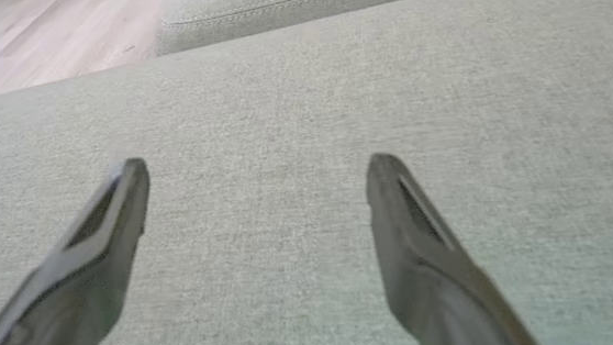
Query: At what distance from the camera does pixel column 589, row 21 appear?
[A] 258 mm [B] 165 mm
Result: [A]
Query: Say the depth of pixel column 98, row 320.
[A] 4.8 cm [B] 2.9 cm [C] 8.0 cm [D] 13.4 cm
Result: [C]
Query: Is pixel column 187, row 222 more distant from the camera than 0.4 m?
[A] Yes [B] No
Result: [B]
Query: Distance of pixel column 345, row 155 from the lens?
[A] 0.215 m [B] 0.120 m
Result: [A]
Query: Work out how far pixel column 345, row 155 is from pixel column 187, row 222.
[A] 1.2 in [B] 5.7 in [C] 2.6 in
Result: [C]
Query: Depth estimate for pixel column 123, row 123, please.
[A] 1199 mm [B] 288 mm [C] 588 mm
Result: [B]
